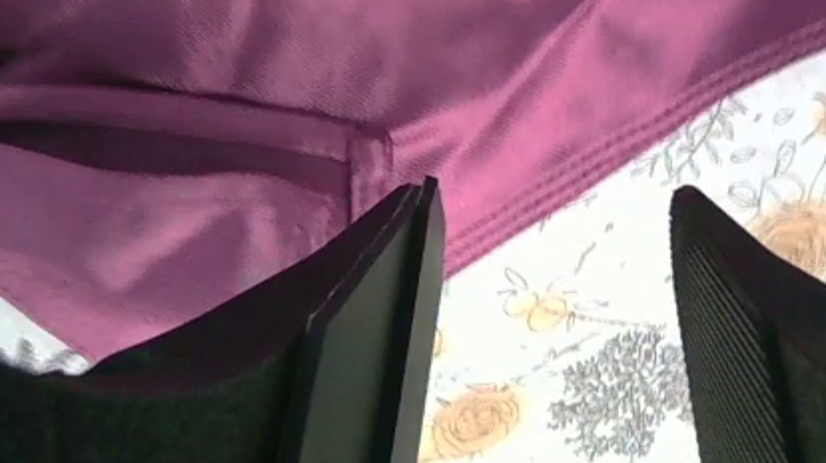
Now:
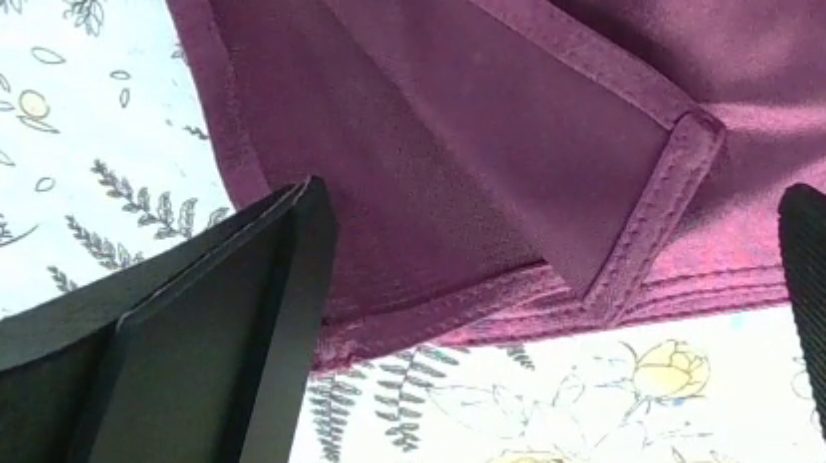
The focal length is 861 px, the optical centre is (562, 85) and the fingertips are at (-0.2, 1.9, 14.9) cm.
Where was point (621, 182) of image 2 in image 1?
[331, 209]
